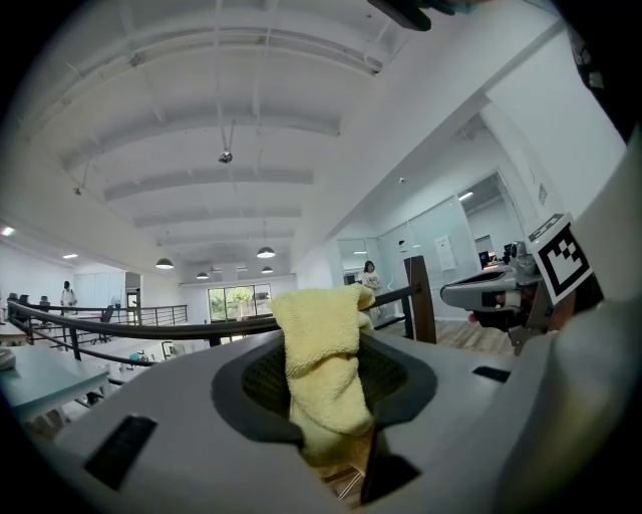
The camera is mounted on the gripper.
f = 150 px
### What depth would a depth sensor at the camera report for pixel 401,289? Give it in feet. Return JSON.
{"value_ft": 3.8}

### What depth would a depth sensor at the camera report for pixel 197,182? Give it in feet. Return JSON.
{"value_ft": 8.1}

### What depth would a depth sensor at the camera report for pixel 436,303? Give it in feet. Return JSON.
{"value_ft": 8.8}

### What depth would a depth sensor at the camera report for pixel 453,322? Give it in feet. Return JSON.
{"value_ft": 7.2}

